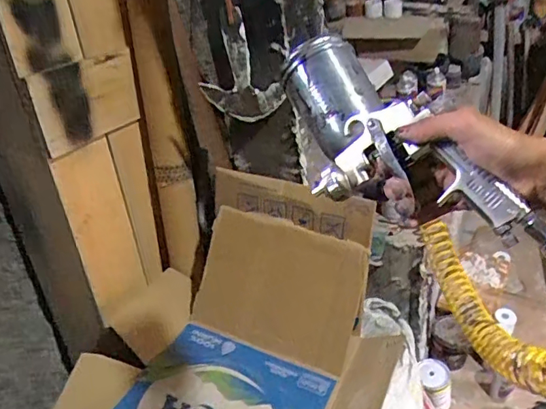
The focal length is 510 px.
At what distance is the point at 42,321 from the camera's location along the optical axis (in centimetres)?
124.9

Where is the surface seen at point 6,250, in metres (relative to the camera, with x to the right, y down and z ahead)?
(-0.573, 0.099, 1.140)

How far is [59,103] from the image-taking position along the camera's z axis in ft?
3.045

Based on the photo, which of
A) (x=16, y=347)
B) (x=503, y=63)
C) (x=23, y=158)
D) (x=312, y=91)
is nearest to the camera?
(x=312, y=91)

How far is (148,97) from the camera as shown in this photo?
1.028 metres

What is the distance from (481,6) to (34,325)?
6.245 feet

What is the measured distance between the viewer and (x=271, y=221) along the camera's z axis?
1087 millimetres

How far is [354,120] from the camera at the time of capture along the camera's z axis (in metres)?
0.456

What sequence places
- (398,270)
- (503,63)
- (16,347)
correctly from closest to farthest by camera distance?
(16,347) < (398,270) < (503,63)

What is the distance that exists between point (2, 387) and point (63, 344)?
0.564 ft

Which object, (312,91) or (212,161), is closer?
(312,91)

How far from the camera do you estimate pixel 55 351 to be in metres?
1.294

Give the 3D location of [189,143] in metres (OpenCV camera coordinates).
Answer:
(-0.193, -0.143, 1.211)

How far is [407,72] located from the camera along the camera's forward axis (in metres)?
1.827

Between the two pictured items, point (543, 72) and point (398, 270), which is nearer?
point (398, 270)

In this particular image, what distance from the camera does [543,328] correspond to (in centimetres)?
172.9

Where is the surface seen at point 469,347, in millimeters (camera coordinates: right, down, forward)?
(601, 440, 1543)

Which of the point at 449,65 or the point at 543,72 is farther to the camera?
the point at 543,72

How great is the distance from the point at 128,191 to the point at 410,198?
975 millimetres

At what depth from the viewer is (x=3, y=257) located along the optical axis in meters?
1.138

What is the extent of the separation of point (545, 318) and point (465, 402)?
489 millimetres

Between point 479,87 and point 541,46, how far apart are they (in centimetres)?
34.7

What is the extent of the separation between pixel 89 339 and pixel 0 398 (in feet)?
0.806
